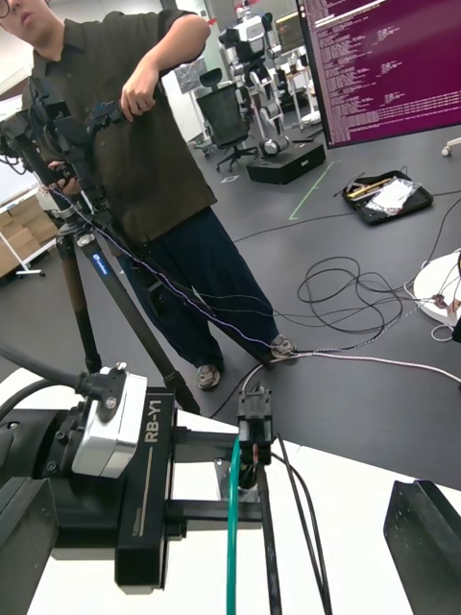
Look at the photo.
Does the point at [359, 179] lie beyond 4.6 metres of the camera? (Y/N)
N
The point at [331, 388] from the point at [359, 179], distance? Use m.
1.95 metres
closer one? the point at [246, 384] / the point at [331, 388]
The point at [331, 388] is nearer the lens.
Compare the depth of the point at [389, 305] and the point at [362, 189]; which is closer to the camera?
The point at [389, 305], by the look of it.
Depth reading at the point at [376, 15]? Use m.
Roughly 1.25 metres from the viewpoint.
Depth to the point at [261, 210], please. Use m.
3.24 metres or so.
